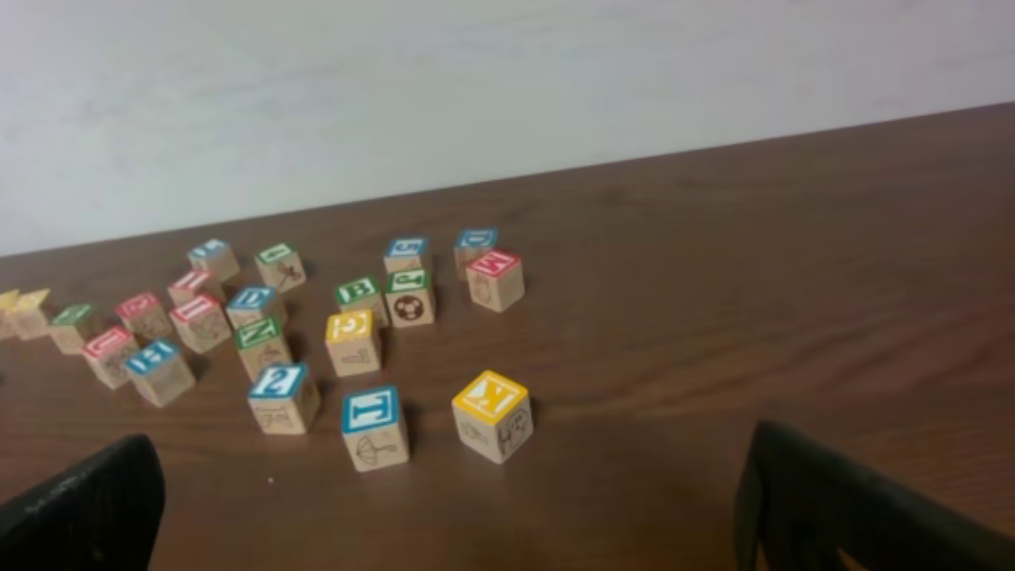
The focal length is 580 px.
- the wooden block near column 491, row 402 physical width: 45 millimetres.
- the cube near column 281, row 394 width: 41 millimetres.
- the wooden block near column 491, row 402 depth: 294 millimetres.
